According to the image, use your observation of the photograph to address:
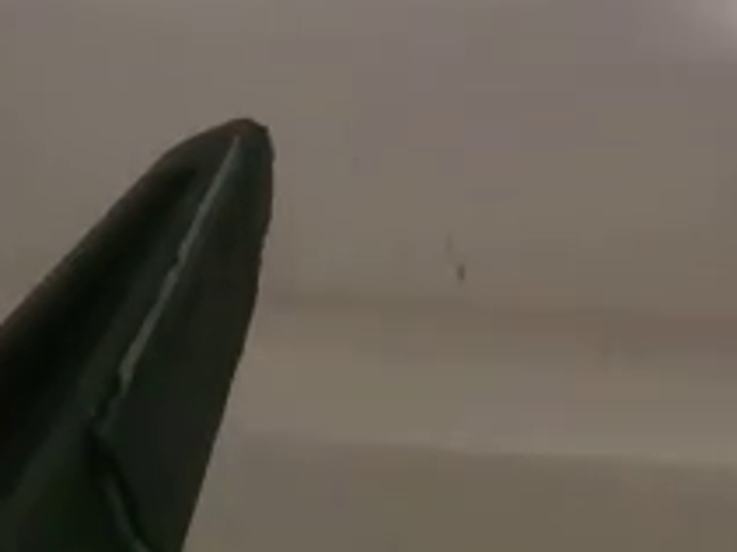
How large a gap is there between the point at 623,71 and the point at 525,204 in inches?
1.50

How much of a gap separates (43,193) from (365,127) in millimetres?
73

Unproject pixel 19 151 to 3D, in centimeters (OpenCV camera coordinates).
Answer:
(-7.6, -2.9, 27.9)

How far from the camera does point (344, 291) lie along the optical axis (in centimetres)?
27.3

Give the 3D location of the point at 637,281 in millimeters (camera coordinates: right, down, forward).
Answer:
(63, 2, 264)

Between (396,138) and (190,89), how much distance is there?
4.7 centimetres

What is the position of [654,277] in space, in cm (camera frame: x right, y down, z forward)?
(6.7, 0.1, 26.3)

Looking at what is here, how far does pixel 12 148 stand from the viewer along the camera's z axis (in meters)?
0.279

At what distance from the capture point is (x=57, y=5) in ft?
0.892

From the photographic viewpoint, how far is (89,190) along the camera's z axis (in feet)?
0.905

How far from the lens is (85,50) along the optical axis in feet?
0.895

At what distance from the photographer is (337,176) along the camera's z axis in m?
0.268

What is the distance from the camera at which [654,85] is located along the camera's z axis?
25.5 cm

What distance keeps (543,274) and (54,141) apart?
0.114m

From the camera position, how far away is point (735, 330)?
0.263m

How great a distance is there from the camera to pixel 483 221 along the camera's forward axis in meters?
0.266
